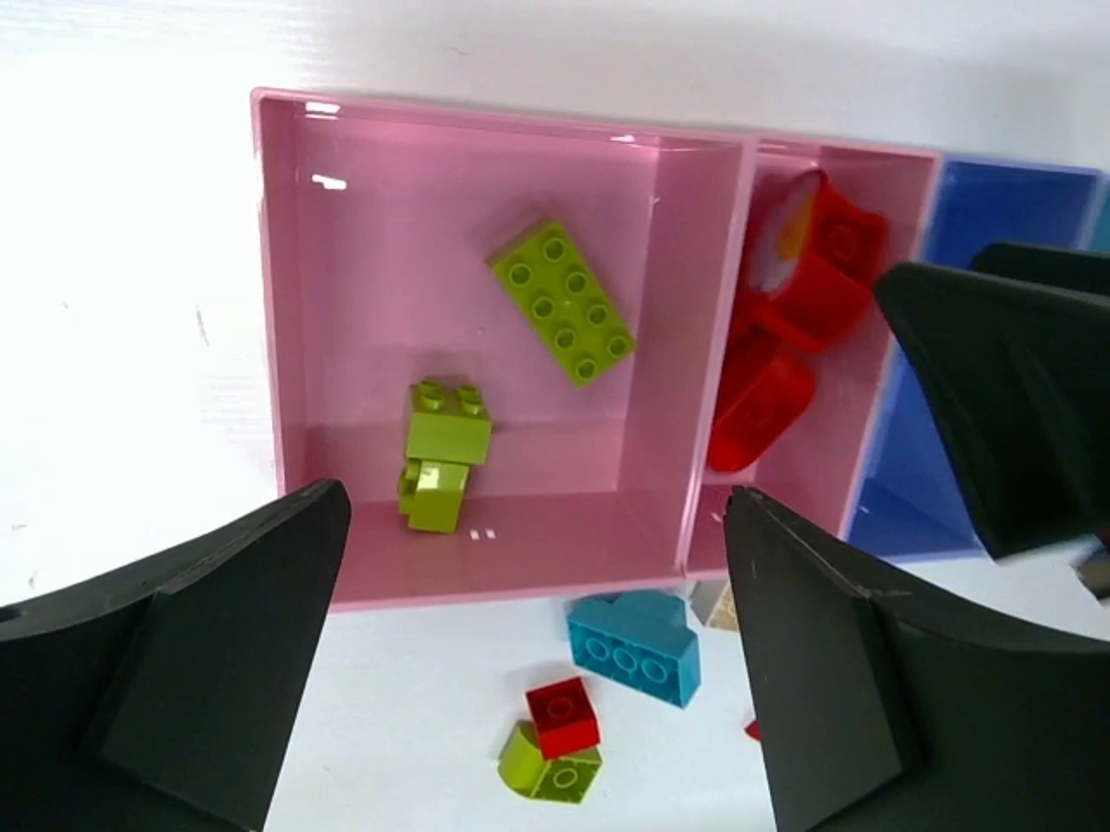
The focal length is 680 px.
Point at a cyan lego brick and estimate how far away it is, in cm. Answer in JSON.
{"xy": [633, 640], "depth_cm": 32.1}
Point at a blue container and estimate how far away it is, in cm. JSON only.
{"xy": [911, 515], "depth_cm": 33.2}
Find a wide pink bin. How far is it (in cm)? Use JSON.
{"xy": [391, 198], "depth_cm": 26.0}
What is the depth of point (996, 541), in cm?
16.3
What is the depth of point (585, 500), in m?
0.32
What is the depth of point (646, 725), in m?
0.40
